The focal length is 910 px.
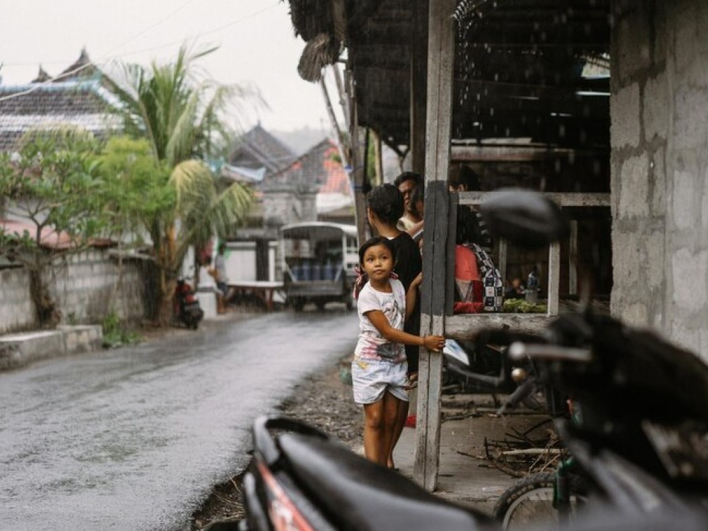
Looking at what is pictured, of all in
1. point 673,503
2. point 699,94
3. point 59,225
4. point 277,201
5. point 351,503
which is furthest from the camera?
point 277,201

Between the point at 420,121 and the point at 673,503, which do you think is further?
the point at 420,121

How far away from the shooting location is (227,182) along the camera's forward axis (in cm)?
2856

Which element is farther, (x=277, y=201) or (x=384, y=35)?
(x=277, y=201)

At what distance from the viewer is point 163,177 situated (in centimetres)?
1823

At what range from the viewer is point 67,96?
25264 mm

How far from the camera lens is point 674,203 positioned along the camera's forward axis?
4283 millimetres

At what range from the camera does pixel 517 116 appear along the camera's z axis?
9186mm

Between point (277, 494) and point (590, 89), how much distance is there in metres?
6.69

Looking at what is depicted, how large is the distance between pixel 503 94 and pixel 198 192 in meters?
12.9

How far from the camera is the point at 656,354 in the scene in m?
1.77

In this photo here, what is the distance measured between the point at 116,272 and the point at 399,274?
598 inches

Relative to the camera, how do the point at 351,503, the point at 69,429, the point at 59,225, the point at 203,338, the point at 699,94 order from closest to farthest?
the point at 351,503 → the point at 699,94 → the point at 69,429 → the point at 59,225 → the point at 203,338

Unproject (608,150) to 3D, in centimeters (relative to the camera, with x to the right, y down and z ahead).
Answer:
(274, -124, 983)

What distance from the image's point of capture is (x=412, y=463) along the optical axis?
643cm

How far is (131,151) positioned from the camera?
17423mm

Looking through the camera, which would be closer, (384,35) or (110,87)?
(384,35)

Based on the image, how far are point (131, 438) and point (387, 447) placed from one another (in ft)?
8.73

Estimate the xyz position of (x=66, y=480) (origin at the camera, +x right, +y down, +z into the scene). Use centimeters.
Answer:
(-188, 141, 599)

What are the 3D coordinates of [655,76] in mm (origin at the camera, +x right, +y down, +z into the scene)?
(1517, -951, 4576)

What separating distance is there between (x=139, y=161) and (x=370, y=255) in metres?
13.1

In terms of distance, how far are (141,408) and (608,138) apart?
17.9ft

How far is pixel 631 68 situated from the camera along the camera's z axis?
4.90m
